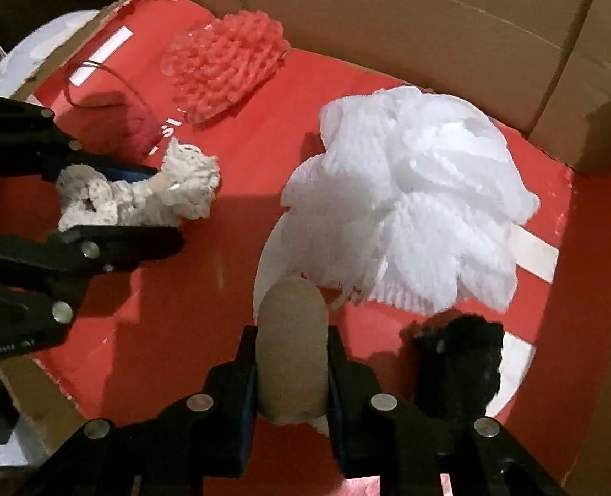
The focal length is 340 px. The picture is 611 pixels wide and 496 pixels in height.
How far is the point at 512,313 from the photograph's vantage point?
13.6 centimetres

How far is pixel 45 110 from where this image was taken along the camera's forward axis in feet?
0.378

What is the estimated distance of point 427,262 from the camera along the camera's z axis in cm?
10.2

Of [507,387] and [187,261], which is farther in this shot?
[187,261]

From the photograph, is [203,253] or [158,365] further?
[203,253]

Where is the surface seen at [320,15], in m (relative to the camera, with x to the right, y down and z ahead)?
(0.011, -0.148, 0.180)

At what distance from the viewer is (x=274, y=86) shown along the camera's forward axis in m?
0.199

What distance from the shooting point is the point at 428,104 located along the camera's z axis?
104mm

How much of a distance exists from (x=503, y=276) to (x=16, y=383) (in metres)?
0.201

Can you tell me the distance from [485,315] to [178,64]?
20.1cm

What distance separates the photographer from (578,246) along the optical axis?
14.0cm

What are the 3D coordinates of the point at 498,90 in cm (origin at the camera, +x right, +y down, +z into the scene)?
(11.1, -8.9, 15.6)

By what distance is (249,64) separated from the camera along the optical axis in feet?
0.548

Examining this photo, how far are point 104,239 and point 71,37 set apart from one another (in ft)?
0.568

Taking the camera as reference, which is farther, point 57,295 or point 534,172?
point 534,172

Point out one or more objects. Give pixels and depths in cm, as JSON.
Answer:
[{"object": "scrunchie", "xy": [136, 191], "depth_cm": 13.2}, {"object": "dark red pouch", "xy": [130, 125], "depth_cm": 19.0}]

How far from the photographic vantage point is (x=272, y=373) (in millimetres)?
88

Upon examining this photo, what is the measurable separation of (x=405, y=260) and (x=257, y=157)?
0.348 ft
